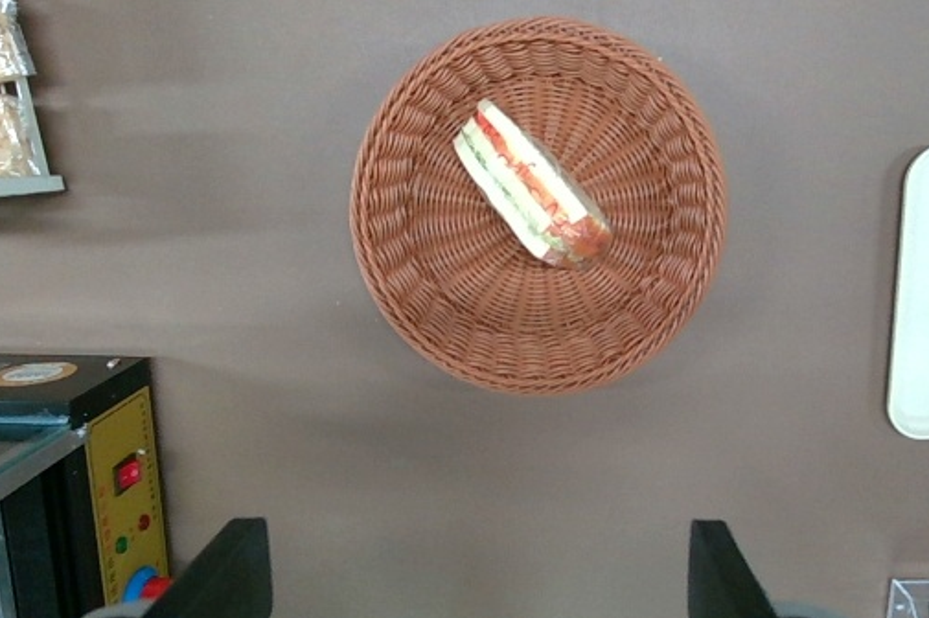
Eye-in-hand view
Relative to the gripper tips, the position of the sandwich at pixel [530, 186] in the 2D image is higher.
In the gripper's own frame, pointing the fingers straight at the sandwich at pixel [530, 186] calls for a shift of 0.3 inches to the right and 3.0 inches up.
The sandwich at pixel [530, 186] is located 14.4 inches from the end effector's fingertips.
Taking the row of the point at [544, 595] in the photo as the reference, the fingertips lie above it.
